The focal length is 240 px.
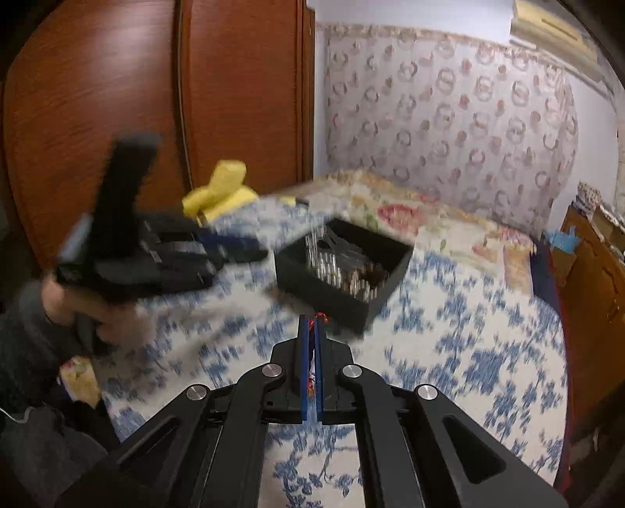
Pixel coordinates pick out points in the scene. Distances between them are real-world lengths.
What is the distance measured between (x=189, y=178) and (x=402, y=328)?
0.914 metres

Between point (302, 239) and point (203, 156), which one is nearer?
point (302, 239)

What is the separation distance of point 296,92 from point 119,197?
52.81 inches

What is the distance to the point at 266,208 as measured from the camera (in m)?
0.504

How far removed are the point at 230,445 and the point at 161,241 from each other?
190mm

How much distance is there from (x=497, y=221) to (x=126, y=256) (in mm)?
2283

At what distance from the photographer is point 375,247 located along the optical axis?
1.072 ft

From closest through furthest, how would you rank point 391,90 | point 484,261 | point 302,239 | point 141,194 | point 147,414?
point 147,414 < point 302,239 < point 141,194 < point 484,261 < point 391,90

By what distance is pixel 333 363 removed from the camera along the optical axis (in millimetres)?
87

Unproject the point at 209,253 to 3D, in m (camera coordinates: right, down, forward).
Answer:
(-0.078, -0.008, 0.174)

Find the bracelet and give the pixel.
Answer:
(313, 324)

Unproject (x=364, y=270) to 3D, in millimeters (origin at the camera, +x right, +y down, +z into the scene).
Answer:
(68, 9, 306)

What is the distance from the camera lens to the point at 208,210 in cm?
68.4

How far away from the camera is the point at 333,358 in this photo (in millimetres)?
90

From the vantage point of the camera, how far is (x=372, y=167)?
2053 mm

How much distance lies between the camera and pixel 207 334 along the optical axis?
0.249 meters

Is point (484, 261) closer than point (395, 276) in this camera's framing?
No

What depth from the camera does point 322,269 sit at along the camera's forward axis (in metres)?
0.307
